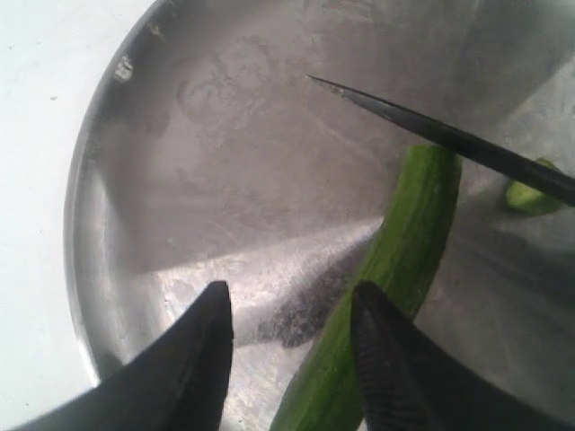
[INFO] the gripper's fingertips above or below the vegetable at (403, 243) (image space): below
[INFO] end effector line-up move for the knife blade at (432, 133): 5.6 centimetres right, 3.4 centimetres up
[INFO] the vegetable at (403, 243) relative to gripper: 3.7 centimetres right, 0.5 centimetres up, 3.1 centimetres forward
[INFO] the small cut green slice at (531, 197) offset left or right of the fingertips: 8.4 centimetres right
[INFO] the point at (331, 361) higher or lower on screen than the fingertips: lower
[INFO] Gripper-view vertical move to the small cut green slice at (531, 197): up
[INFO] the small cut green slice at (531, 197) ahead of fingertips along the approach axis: 4.6 centimetres
